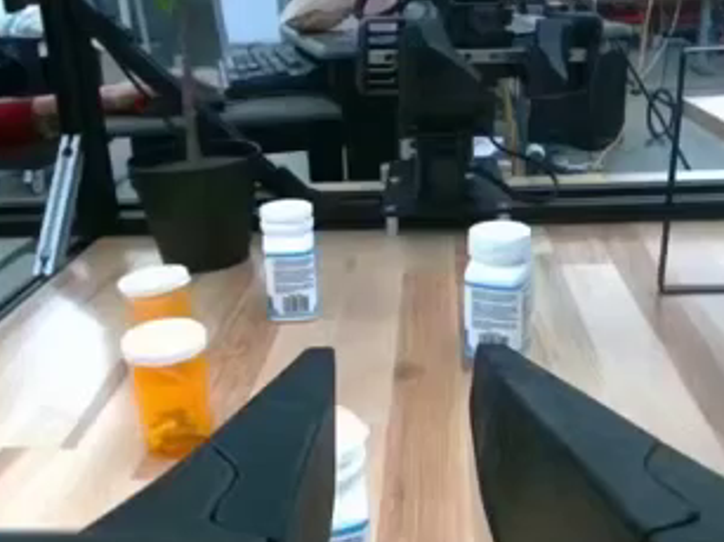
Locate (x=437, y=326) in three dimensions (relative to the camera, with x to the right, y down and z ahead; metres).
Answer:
(0.053, 0.039, 0.553)

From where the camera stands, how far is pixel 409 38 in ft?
1.774

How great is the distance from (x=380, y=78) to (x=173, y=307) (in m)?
0.235

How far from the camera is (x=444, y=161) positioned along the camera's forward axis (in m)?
0.730

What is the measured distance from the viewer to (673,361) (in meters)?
0.485

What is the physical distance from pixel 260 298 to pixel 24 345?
0.182 m

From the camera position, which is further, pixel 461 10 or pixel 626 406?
pixel 461 10

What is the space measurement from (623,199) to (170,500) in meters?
0.721

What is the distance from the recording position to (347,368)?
0.504 m

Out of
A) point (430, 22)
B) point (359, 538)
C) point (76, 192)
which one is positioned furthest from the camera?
point (76, 192)

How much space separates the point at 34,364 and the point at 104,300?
0.106 m

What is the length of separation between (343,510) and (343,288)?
35.0 centimetres

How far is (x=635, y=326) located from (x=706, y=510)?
49.4cm

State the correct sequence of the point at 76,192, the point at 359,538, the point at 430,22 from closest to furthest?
the point at 359,538 < the point at 430,22 < the point at 76,192

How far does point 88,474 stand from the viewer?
1.359 ft

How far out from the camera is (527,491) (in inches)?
3.26

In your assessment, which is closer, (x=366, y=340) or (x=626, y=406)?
(x=626, y=406)

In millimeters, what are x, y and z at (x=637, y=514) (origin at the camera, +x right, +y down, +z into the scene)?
(22, 19, 63)

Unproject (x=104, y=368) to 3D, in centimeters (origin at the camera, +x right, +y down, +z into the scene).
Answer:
(-17.8, 6.7, 52.4)

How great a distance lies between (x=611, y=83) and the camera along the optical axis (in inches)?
22.62

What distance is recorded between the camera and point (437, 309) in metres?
0.578

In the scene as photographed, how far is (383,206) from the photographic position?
74.4 centimetres

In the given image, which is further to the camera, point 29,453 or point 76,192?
point 76,192
